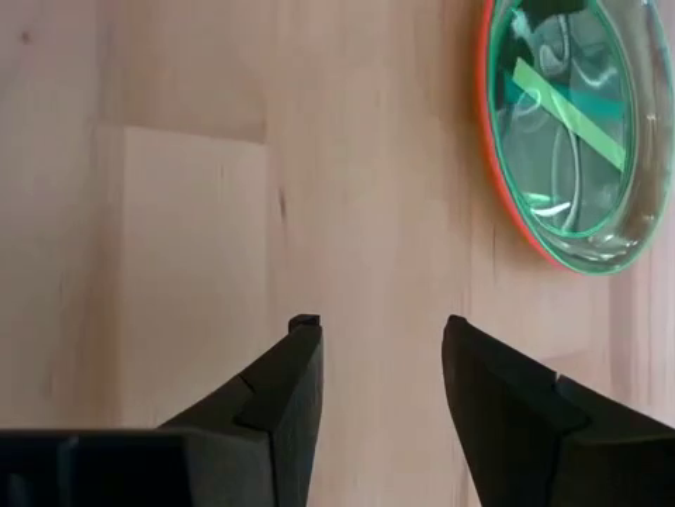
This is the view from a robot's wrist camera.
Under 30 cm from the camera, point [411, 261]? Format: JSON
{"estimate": true}
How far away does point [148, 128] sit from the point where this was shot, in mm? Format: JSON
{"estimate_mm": 119}
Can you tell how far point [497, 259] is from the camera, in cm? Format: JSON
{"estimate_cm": 19.5}
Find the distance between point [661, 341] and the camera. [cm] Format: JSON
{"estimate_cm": 28.6}
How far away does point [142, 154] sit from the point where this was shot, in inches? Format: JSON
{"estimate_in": 4.6}
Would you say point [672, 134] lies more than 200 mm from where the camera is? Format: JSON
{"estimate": true}
